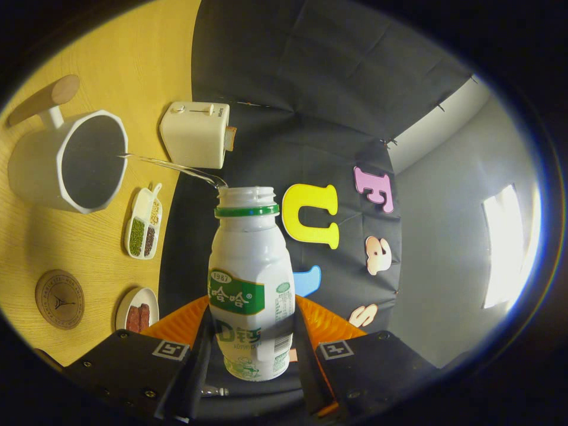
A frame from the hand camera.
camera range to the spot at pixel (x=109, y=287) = 0.24 metres
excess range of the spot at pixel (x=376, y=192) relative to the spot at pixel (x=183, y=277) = 0.64 metres
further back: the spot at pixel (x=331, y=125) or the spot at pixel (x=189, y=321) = the spot at pixel (x=331, y=125)
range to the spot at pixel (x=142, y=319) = 0.32 metres
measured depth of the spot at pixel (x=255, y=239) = 0.10 metres
